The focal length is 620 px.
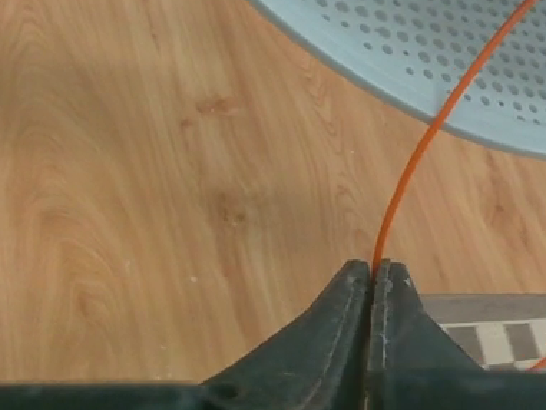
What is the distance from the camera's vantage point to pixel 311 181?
475 millimetres

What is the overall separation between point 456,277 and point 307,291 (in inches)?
5.71

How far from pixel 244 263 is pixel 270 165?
0.277 feet

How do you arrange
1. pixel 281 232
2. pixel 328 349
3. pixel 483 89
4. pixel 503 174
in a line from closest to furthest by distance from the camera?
pixel 328 349, pixel 483 89, pixel 281 232, pixel 503 174

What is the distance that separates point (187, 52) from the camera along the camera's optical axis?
0.48 m

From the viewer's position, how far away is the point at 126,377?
1.153ft

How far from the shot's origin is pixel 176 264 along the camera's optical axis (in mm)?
395

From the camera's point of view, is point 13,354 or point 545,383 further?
point 13,354

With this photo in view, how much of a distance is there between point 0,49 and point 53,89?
3.8 centimetres

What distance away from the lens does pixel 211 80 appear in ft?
1.57

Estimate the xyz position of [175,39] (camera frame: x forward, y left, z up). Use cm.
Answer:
(48.3, 7.0, 12.4)

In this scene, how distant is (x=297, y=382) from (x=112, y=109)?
1.238ft

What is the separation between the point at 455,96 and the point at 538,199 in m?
0.52

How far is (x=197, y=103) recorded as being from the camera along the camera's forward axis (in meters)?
0.46

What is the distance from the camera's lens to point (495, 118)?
130mm

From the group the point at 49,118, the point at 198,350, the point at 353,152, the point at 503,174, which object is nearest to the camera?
the point at 198,350

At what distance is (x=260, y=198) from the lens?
447 mm

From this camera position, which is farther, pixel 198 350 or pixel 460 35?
pixel 198 350

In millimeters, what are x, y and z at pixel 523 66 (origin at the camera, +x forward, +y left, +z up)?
(140, -60, 34)

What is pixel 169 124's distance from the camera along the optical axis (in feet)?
1.46

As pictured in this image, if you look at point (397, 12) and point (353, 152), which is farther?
point (353, 152)

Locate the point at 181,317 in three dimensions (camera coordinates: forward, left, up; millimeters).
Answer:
(380, 52, -66)

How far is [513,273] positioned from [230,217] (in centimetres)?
26.8
